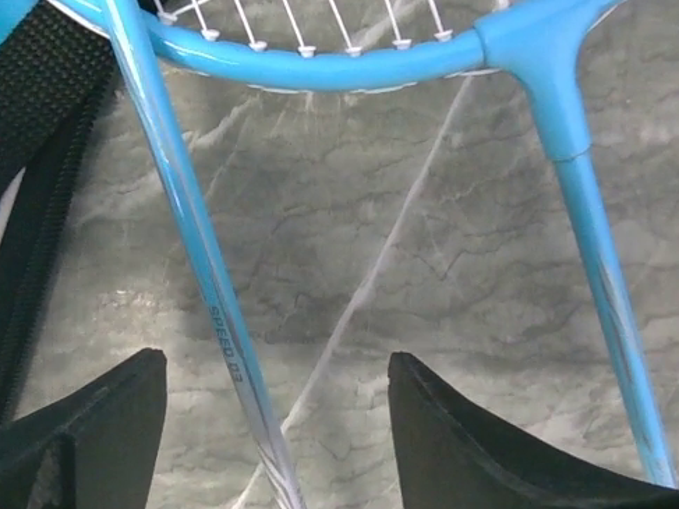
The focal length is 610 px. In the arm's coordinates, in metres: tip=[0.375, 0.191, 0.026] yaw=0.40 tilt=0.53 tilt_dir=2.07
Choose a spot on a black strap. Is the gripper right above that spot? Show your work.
Black strap: at (36, 80)
Where the gripper would land: (279, 337)
Error right in the image ≈ -0.049 m
Error up in the image ≈ 0.066 m
Image right, in the arm's axes = (cos(yaw), sin(yaw)) = (cos(0.40), sin(0.40)) = (0.921, 0.389)
Image up, in the arm's axes = (-sin(yaw), cos(yaw)) = (-0.389, 0.921)
Move = error right · image right + error up · image up = -0.049 · (0.921, 0.389) + 0.066 · (-0.389, 0.921) = (-0.071, 0.042) m
New position = tip + move = (0.375, 0.191) + (-0.071, 0.042) = (0.304, 0.233) m
Distance to move = √((-0.071)² + 0.042²) = 0.082 m
Lined up (within 0.02 m)? 0.082 ≥ 0.02, so no
